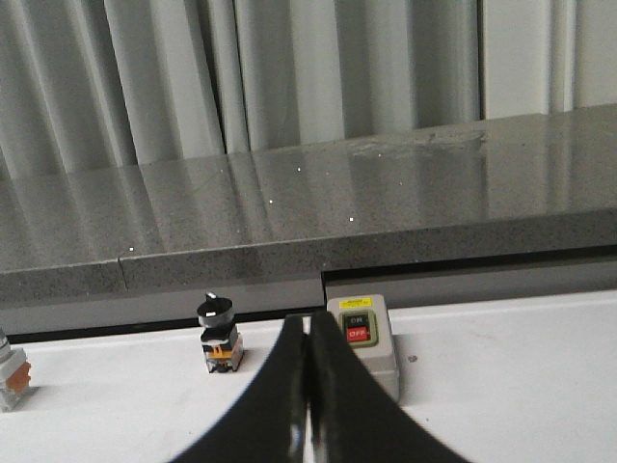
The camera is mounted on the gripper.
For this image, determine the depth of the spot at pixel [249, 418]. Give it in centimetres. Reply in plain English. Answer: The camera is 7.1 cm from the spot at pixel [249, 418].
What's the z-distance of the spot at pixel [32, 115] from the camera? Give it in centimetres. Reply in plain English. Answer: Approximately 116.3 cm.
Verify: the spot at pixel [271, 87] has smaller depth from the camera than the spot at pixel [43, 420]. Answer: No
